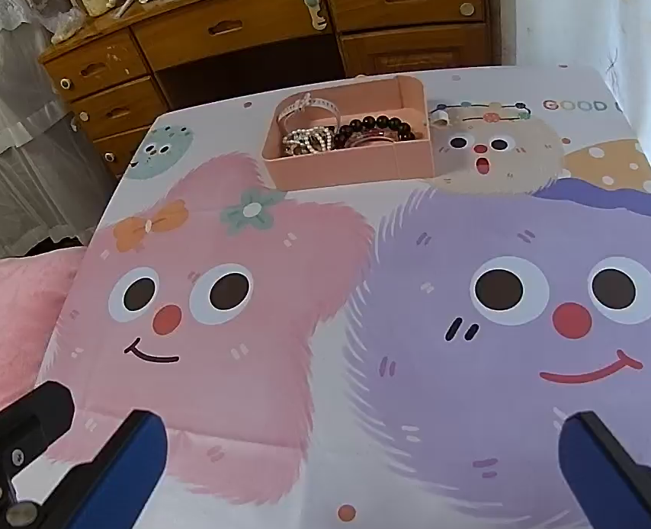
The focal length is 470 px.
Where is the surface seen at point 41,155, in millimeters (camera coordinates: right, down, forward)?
(-897, -343, 1243)

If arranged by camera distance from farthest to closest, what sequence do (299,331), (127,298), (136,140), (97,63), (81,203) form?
(81,203)
(136,140)
(97,63)
(127,298)
(299,331)

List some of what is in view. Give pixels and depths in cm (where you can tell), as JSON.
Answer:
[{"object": "colourful bead bracelet", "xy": [480, 107]}, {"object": "pink tray", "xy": [354, 164], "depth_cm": 46.5}, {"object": "dark bead bracelet", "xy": [381, 126]}, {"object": "pale watch strap", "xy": [306, 103], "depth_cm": 50.1}]

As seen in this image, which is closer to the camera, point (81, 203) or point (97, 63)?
point (97, 63)

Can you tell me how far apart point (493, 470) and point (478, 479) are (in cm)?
1.3

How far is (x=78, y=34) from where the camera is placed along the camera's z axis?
1045 millimetres

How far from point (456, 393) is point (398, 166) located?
23.7 cm

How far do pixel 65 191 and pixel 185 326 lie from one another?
121.2cm

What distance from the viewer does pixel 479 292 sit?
37.2cm

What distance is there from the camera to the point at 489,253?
39.3cm

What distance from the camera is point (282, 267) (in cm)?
44.3

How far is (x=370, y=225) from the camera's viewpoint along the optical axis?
0.447 meters

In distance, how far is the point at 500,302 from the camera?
0.361m

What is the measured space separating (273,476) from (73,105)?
4.258 ft

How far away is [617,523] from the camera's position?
0.070 meters

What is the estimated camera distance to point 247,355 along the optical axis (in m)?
0.395

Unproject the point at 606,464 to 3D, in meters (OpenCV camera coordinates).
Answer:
(0.059, 0.043, 0.079)

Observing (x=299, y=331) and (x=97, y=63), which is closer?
(x=299, y=331)
